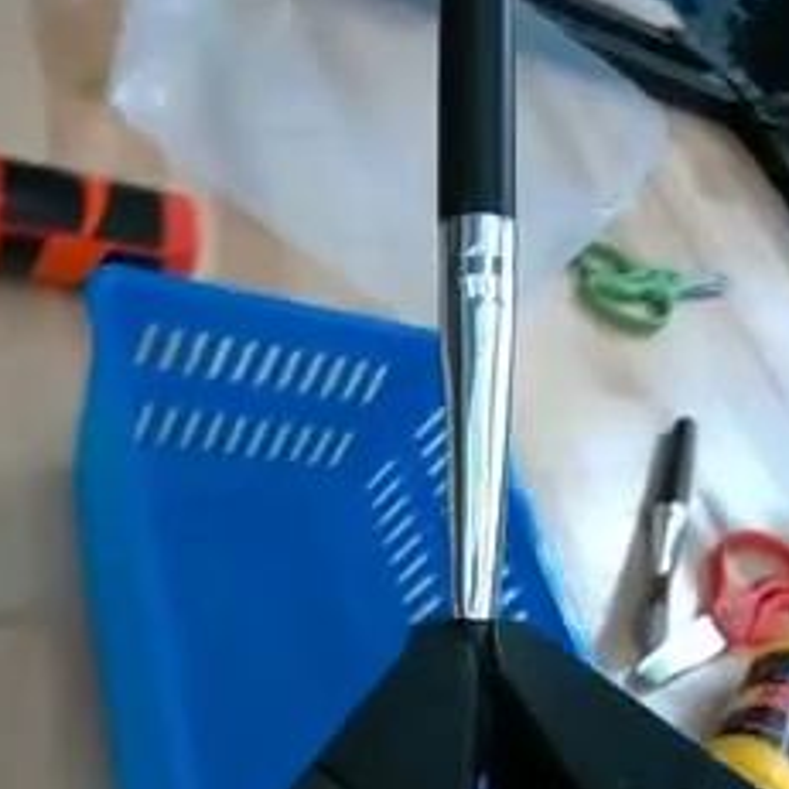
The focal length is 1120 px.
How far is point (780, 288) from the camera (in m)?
0.636
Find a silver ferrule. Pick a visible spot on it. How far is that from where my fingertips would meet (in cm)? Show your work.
Where the fingertips would meet: at (503, 683), depth: about 10.9 cm
Silver ferrule: at (473, 233), depth: about 11.1 cm
Forward = object depth - fingertip depth = 11.1 - 10.9 = 0.2 cm
Right of the fingertips: about -0.3 cm
Down from the fingertips: about -4.4 cm
Total distance = sqrt(forward^2 + right^2 + down^2) = sqrt(0.2^2 + (-0.3)^2 + (-4.4)^2) = 4.4 cm
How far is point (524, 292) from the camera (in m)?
0.490
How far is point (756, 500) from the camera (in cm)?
47.6
